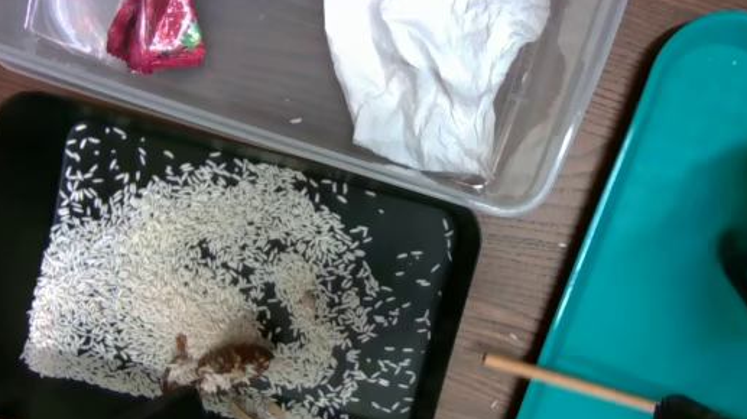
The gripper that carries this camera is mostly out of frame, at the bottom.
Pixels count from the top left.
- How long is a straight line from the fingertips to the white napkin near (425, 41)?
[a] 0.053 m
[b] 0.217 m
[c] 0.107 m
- b
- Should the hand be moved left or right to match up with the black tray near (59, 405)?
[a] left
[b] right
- a
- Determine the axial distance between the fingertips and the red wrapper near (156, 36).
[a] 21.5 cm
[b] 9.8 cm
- a
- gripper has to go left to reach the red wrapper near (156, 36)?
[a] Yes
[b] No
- a
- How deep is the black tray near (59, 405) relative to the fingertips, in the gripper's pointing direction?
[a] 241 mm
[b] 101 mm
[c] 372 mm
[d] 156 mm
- d
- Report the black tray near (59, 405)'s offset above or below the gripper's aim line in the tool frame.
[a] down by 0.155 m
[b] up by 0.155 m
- a
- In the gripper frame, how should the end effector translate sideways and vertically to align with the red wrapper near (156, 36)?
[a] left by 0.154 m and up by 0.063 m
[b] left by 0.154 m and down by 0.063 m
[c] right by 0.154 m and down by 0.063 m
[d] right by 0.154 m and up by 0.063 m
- a
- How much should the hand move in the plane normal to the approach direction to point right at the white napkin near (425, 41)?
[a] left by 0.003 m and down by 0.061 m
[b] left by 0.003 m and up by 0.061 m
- b
